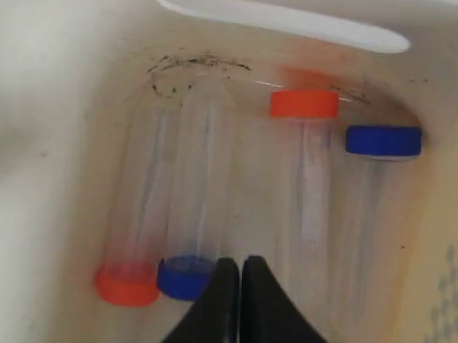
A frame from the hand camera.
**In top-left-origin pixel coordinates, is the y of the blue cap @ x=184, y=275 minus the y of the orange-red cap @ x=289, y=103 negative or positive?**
Positive

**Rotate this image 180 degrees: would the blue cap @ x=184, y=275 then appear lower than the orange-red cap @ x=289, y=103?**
No

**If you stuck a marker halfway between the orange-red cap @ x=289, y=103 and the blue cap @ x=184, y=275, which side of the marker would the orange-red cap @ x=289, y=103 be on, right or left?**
Right

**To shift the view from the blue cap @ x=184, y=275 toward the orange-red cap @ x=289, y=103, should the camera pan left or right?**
Right

